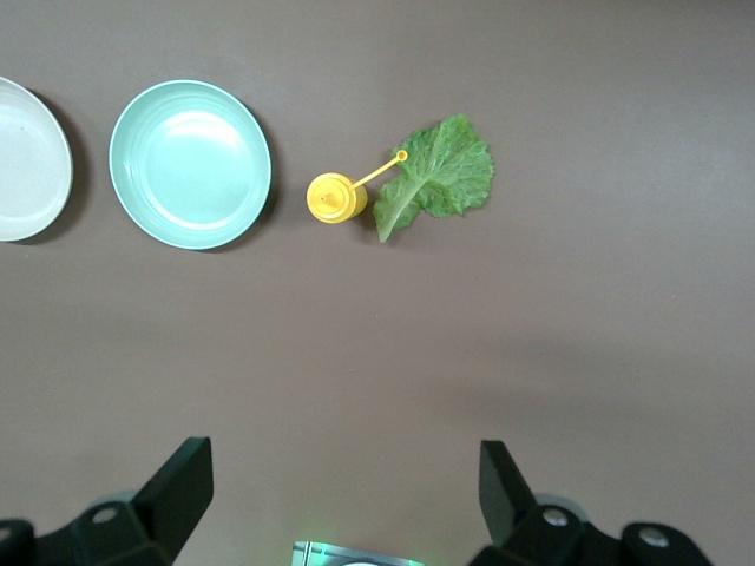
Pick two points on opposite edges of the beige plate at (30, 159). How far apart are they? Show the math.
True size ≈ 16.6 cm
Edges: (37, 97), (37, 234)
Size in the image = 234 - 97 = 137 px
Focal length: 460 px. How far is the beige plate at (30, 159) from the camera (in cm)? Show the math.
Depth = focal length · true size / size in the image = 460 · 16.6 / 137 = 55.7 cm
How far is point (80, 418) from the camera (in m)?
0.649
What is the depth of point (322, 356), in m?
0.617
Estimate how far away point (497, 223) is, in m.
0.573
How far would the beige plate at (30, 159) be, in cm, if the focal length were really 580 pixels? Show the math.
Depth = focal length · true size / size in the image = 580 · 16.6 / 137 = 70.3 cm
